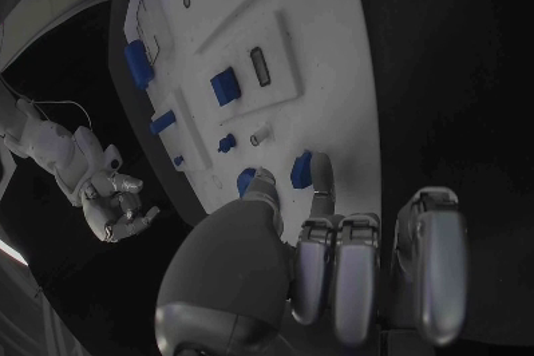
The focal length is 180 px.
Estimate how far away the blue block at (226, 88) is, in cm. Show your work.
Actual span ≈ 2.1 cm
Opposite edges: (219, 74), (232, 100)
Span in pixels = √((232 - 219)² + (100 - 74)²) = 29 px
Distance = focal length × actual span / span in pixels = 180 × 2.1 / 29 = 13.0 cm
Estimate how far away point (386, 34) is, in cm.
7.9
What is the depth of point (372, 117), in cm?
10.8
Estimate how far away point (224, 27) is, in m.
0.124
